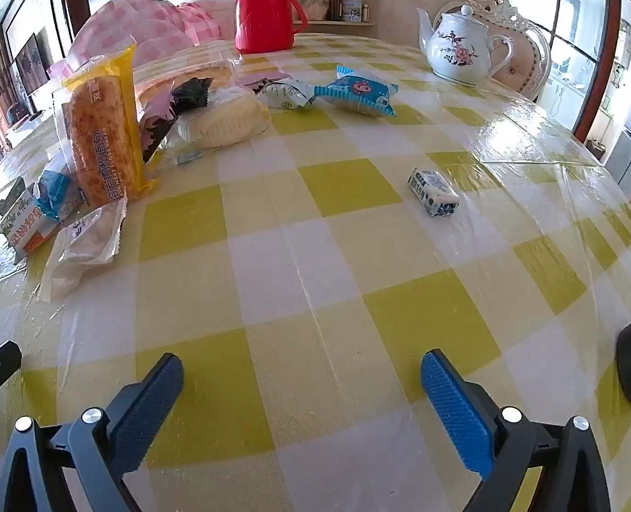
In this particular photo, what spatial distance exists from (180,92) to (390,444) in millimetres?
263

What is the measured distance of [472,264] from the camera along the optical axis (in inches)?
5.91

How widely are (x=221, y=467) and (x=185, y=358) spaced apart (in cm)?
5.1

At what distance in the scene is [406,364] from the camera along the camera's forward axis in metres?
0.114

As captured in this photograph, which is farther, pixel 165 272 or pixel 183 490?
pixel 165 272

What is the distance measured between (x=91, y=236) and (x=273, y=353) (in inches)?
5.32

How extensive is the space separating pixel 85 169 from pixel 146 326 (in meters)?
0.126

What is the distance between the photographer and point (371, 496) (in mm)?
78

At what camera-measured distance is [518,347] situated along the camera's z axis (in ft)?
0.382

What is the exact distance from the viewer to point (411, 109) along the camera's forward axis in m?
0.295

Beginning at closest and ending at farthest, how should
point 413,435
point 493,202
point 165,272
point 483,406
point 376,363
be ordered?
point 483,406
point 413,435
point 376,363
point 165,272
point 493,202

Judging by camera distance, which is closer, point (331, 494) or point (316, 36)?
point (331, 494)

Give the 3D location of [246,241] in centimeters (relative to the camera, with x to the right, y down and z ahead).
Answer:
(-3.8, -0.8, 15.6)

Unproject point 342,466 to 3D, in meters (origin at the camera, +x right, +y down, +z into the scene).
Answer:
(0.011, 0.080, 0.087)

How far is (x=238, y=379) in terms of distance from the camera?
0.108m

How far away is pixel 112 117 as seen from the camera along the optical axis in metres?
0.137

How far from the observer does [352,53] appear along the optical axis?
50.8 cm

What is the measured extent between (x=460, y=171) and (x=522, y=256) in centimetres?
9.2

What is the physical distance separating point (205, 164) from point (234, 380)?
169 mm

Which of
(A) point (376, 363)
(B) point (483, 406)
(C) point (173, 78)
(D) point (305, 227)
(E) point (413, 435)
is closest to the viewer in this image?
(B) point (483, 406)

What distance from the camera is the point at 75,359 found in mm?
104

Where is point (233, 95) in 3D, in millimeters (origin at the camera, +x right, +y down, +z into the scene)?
(-66, -135, 203)

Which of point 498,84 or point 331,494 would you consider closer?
point 331,494
